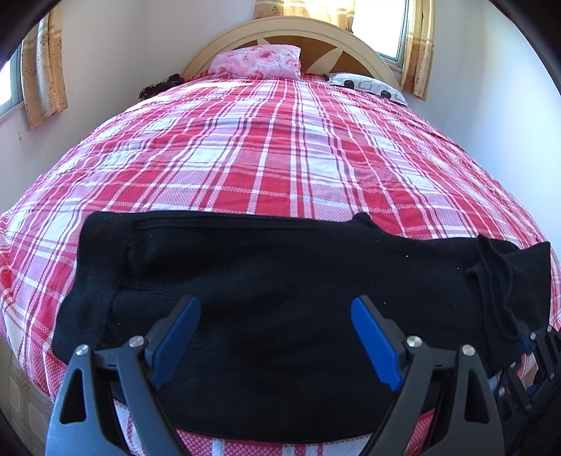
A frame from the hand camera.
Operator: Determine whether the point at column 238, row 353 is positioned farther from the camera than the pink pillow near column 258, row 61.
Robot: No.
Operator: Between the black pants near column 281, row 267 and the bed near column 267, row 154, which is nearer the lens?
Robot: The black pants.
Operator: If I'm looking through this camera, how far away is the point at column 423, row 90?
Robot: Approximately 110.9cm.
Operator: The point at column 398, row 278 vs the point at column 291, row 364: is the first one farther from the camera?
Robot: Yes.
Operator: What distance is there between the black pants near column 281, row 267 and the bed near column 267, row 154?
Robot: Approximately 19.3cm.
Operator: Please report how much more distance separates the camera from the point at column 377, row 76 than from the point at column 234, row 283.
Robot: Approximately 103.5cm.
